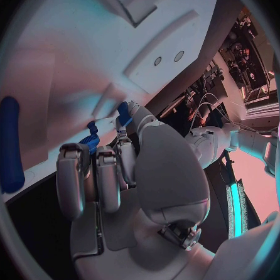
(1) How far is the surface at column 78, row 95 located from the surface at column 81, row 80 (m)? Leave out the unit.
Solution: 0.015
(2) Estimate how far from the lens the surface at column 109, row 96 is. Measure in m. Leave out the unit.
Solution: 0.095
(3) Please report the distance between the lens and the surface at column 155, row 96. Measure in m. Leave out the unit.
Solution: 0.249
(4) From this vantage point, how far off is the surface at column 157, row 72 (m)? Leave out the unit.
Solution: 0.116
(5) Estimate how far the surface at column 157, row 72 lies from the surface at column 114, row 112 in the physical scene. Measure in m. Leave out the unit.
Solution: 0.088
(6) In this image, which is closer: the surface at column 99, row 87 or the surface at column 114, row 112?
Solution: surface at column 99, row 87
